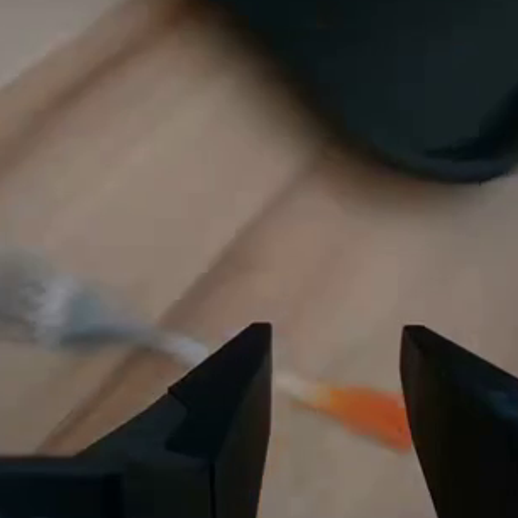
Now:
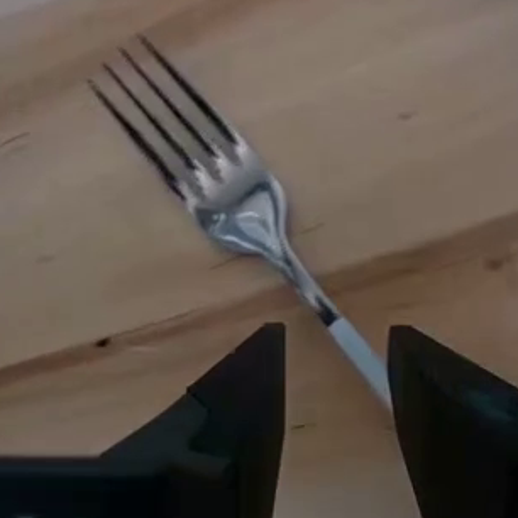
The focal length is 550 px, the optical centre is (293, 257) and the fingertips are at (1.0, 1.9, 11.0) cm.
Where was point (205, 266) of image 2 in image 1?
[72, 369]
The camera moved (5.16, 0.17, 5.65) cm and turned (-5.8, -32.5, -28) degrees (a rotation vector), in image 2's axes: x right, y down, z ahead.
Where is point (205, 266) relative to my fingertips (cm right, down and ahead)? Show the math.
In image 1: (72, 369)
Lens distortion: small
Corrected for the turn = (72, 369) rotated by (5.8, 32.5, 28) degrees = (374, 272)
Disparity in x = 374 - 205 = 169 px
Pixels from centre = 374 - 293 = 81 px
Depth = (focal length * move right - pixels from centre * move ahead) / disparity = (550 * 5.16 - 81 * 5.65) / 169 = (2838 - 457.65) / 169 = 2380.35 / 169 = 14.1 cm
Right of the camera = (x - centre x) * depth / focal length = (205 - 293) * 14.1 / 550 = -2.3 cm
Down from the camera = (y - centre y) * depth / focal length = (266 - 257) * 14.1 / 550 = 0.2 cm
Offset = (right, down, depth) - fingertips = (-2.3, 0.2, 14.1) - (1.0, 1.9, 11.0) = (-3.3, -1.7, 3.1) cm
Would the fingertips close on that exact spot? no
